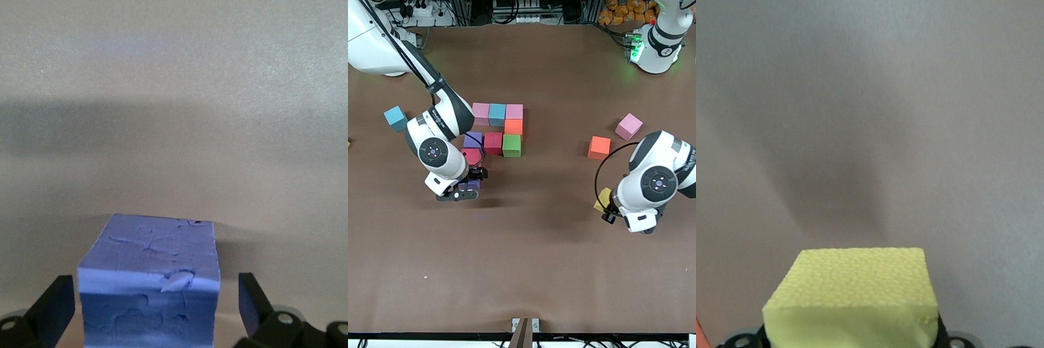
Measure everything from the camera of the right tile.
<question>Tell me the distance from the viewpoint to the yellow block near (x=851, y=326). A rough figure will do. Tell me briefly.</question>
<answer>I'd say 11 centimetres.</answer>
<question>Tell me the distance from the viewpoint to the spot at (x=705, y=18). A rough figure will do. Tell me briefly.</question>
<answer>I'd say 26 centimetres.</answer>
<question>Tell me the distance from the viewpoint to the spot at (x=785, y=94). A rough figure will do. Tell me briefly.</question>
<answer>I'd say 26 centimetres.</answer>
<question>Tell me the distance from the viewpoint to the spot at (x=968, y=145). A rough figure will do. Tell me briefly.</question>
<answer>I'd say 24 centimetres.</answer>
